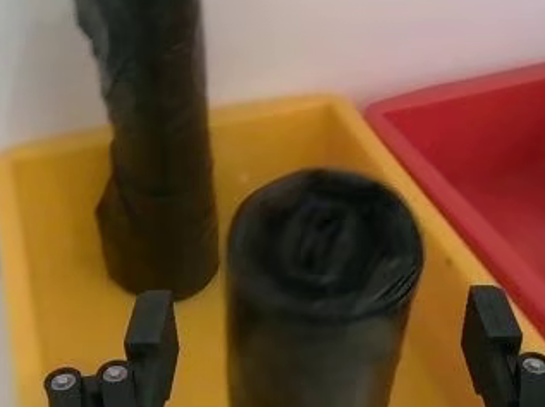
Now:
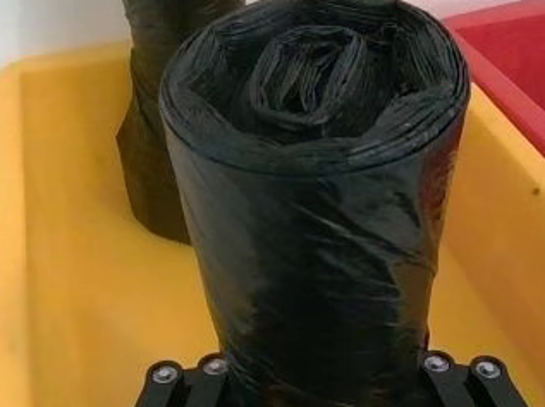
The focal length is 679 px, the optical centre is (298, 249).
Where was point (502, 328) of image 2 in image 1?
[427, 368]
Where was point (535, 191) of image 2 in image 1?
[448, 261]
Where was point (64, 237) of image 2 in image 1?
[49, 300]
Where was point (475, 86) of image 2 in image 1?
[399, 166]
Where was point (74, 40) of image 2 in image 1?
[56, 129]
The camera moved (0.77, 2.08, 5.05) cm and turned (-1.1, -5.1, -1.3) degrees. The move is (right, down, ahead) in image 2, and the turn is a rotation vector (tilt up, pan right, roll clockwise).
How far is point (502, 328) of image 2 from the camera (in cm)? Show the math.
Same point in image 1: (427, 368)
Lens distortion: small
Without the rotation = (427, 368) rotated by (1.1, 5.1, 1.3) degrees = (488, 361)
Shift in y = 361 − 328 = 33 px
Pixels from centre = 361 − 249 = 112 px
Depth = (focal length × move down − pixels from centre × move ahead) / shift = (679 × 2.08 − 112 × 5.05) / 33 = (1412.32 − 565.6) / 33 = 846.72 / 33 = 25.7 cm
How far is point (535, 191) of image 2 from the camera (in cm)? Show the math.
Same point in image 1: (448, 261)
Lens distortion: small
Without the rotation = (448, 261) rotated by (1.1, 5.1, 1.3) degrees = (513, 252)
Shift in y = 252 − 191 = 61 px
Pixels from centre = 252 − 249 = 3 px
Depth = (focal length × move down − pixels from centre × move ahead) / shift = (679 × 2.08 − 3 × 5.05) / 61 = (1412.32 − 15.15) / 61 = 1397.17 / 61 = 22.9 cm
